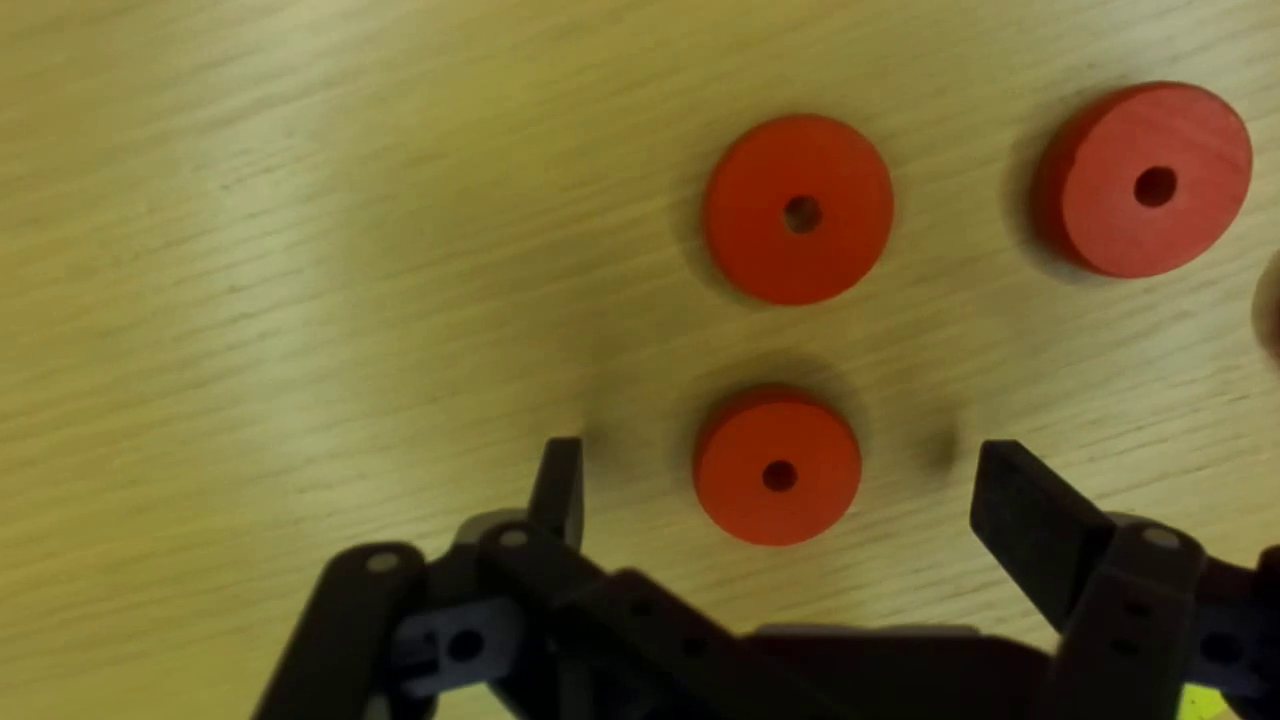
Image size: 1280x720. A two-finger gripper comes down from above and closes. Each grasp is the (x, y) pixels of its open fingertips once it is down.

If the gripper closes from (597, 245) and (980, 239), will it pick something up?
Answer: Yes

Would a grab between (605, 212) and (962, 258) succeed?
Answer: Yes

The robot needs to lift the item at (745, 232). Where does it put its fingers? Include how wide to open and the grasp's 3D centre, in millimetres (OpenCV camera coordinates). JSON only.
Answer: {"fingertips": [[710, 329], [876, 73]], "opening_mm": 60, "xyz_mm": [30, -32, 150]}

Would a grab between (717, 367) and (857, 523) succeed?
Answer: Yes

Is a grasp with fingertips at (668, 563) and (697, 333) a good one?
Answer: No

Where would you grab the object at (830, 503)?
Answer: [[651, 500], [896, 417]]

